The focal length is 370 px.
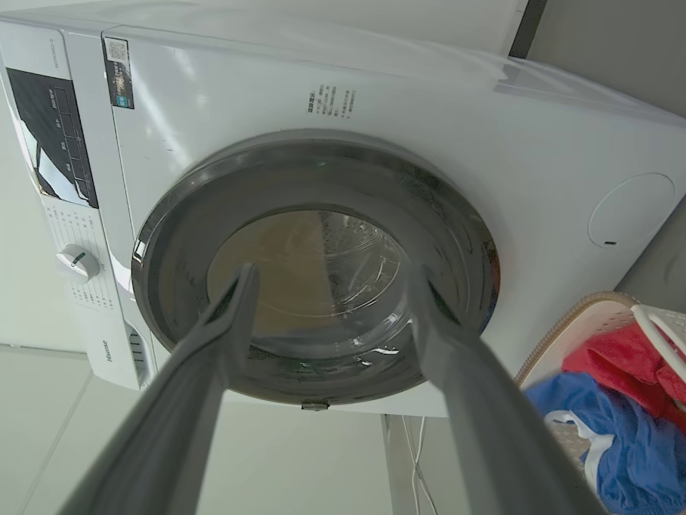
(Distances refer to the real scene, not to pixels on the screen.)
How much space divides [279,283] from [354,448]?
107.7cm

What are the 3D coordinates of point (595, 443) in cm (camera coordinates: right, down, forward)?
(34.3, 25.3, 51.5)

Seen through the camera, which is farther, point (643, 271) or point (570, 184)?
point (643, 271)

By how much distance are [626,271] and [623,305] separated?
0.159 metres

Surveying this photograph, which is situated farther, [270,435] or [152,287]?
[270,435]

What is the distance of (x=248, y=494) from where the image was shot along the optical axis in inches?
46.76

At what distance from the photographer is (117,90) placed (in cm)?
35.6

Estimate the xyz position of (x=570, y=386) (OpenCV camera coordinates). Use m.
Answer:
(0.326, 0.184, 0.546)

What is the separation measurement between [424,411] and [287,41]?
2.252 ft

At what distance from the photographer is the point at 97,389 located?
1216 mm

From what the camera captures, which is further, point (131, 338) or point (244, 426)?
point (244, 426)

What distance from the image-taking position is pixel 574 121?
0.415 meters

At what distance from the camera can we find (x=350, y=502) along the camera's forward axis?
48.84 inches

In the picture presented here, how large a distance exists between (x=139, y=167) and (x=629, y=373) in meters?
0.610

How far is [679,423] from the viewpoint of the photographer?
422mm

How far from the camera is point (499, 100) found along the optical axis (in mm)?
394

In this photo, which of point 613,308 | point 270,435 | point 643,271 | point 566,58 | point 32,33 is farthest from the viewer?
point 270,435

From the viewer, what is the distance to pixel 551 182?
457 mm

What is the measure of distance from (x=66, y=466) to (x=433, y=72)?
52.83 inches

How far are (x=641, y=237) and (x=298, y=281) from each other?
48.2cm

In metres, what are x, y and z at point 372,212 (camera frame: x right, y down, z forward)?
(0.032, -0.053, 0.432)

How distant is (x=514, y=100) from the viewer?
1.295 feet

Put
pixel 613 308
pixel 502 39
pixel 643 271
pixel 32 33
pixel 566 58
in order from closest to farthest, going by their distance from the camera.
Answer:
pixel 32 33 < pixel 613 308 < pixel 643 271 < pixel 566 58 < pixel 502 39
